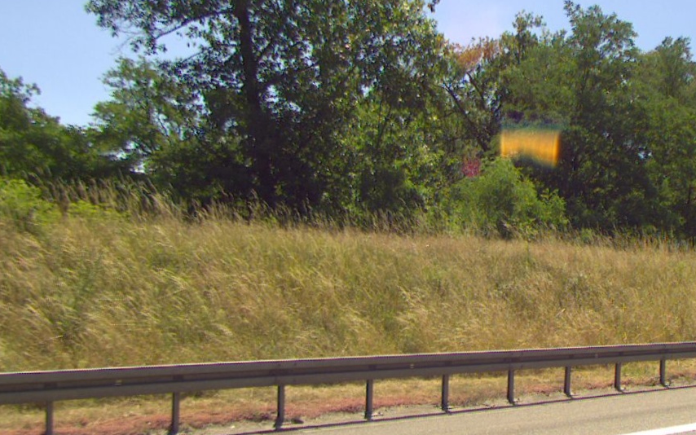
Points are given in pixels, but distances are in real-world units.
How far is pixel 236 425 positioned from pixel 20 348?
315cm

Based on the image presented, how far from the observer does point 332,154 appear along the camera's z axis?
105 ft

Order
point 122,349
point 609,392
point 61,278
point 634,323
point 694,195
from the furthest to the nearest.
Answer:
point 694,195 > point 634,323 > point 609,392 > point 61,278 > point 122,349

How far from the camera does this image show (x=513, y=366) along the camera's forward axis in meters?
12.2

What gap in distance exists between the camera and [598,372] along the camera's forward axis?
14.6 metres

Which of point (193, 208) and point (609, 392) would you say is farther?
point (193, 208)

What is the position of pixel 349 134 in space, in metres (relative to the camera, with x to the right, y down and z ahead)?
(0.12, -2.94, 30.97)

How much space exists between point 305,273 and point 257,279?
968 millimetres

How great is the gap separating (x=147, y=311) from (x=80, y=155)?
1342cm

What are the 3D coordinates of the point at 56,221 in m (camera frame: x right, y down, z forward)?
(-4.66, 0.10, 14.03)

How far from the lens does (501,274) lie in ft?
59.4

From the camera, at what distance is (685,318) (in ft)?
60.2

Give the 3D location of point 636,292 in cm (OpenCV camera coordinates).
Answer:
(706, 172, 1905)

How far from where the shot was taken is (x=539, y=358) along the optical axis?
41.1 feet

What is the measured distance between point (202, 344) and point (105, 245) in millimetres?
2837

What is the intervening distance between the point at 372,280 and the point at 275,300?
8.79 feet

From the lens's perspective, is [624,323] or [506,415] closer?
[506,415]

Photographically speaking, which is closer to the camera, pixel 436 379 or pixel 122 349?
pixel 122 349

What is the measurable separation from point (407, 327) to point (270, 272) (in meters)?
2.63

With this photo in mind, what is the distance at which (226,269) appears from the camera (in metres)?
14.6

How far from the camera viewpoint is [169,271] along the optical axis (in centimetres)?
1373

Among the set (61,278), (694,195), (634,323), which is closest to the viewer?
(61,278)

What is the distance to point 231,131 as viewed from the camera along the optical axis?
27640mm
